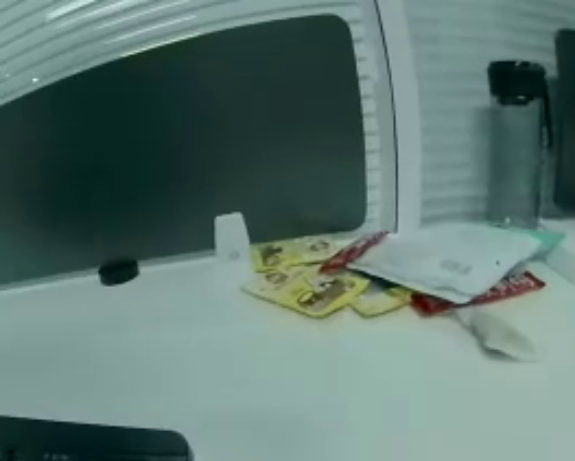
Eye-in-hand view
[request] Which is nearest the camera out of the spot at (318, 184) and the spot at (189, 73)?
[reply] spot at (189, 73)
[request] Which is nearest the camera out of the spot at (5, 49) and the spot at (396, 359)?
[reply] spot at (396, 359)
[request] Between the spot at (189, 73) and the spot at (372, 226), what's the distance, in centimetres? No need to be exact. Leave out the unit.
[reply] 26
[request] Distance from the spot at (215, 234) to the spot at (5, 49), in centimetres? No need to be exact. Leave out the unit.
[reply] 34
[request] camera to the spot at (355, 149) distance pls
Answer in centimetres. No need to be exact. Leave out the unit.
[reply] 38
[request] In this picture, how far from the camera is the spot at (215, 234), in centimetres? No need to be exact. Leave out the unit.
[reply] 38
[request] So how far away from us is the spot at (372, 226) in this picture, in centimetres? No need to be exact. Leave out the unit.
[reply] 42
